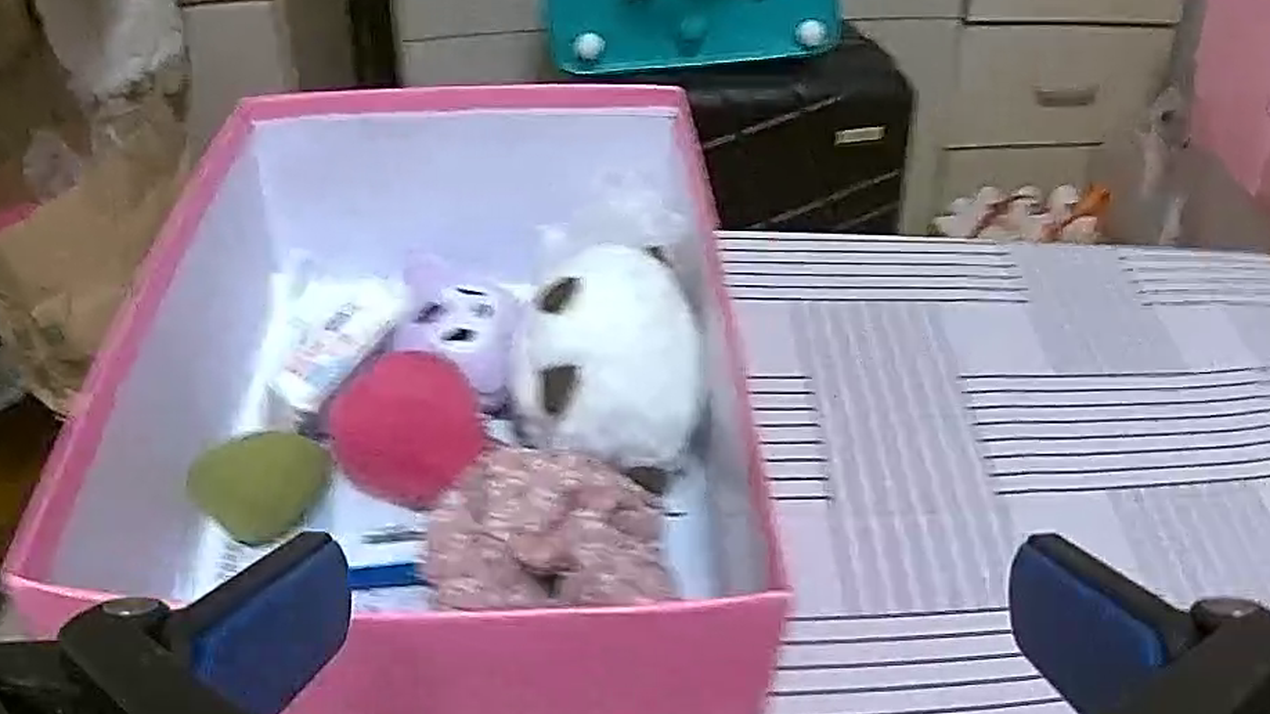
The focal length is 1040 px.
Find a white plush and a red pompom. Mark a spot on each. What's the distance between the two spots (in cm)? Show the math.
White plush: at (606, 356), depth: about 35.9 cm
Red pompom: at (407, 431), depth: about 36.4 cm
Difference in the image plane: about 7.8 cm
Depth difference = 36.4 - 35.9 = 0.5 cm
Straight-line distance = sqrt(difference in the image plane^2 + depth difference^2) = sqrt(7.8^2 + 0.5^2) = 7.8 cm
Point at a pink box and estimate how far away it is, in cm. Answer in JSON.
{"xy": [446, 713], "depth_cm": 25.4}
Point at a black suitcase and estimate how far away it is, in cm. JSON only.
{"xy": [807, 144], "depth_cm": 107.2}
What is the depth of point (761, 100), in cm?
104.0
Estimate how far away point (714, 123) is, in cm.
104.0
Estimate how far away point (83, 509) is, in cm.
26.8
